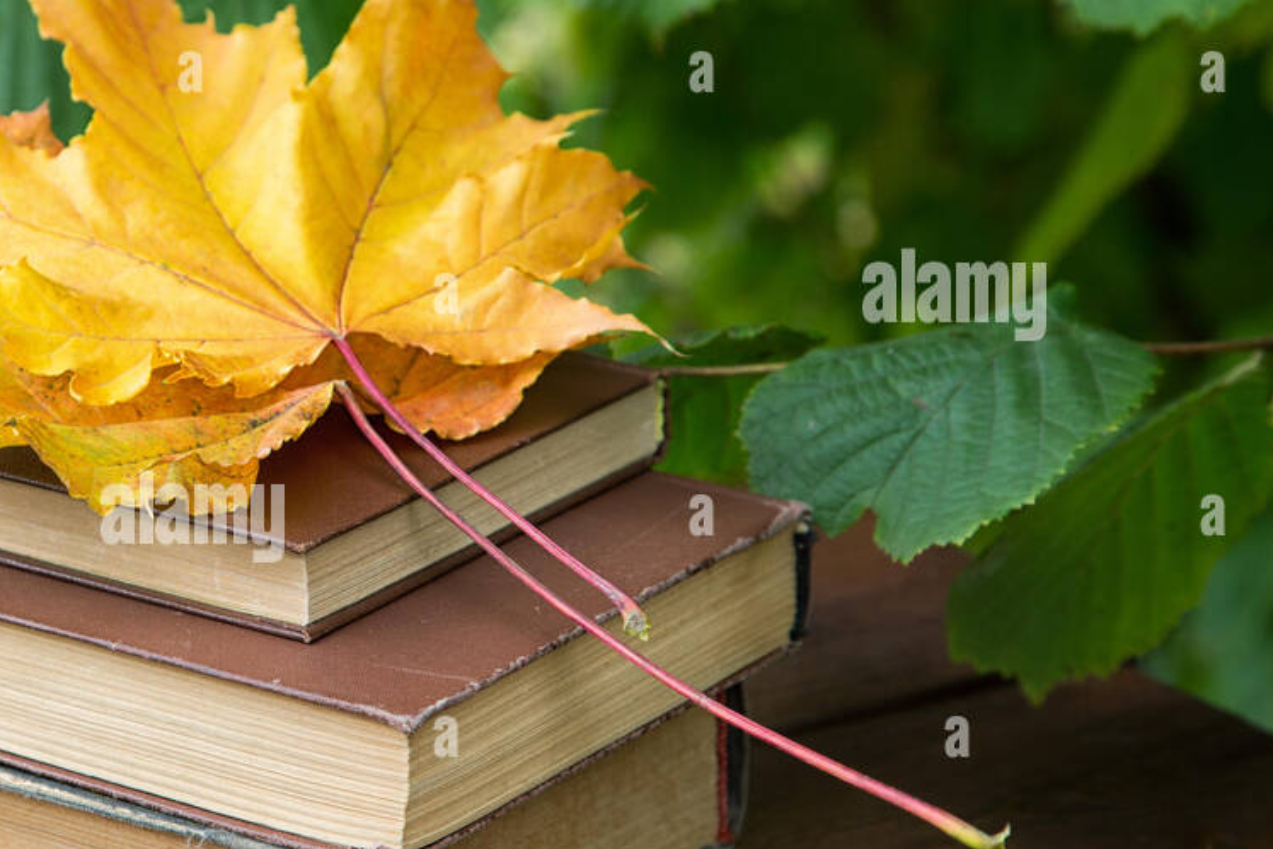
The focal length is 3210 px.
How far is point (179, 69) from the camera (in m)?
0.633
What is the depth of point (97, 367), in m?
0.594
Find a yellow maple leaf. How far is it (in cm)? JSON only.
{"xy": [234, 195], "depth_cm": 62.2}
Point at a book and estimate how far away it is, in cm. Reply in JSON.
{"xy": [198, 675], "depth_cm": 57.0}
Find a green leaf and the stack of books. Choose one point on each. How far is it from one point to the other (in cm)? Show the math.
Green leaf: pixel (939, 423), depth ~ 63.0 cm
Stack of books: pixel (179, 710), depth ~ 57.5 cm
Offset across the image ~ 15.8 cm
Depth offset = 63.0 - 57.5 = 5.5 cm
Straight-line distance = sqrt(offset across the image**2 + depth offset**2) = sqrt(15.8**2 + 5.5**2) = 16.7 cm
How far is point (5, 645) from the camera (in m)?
0.593
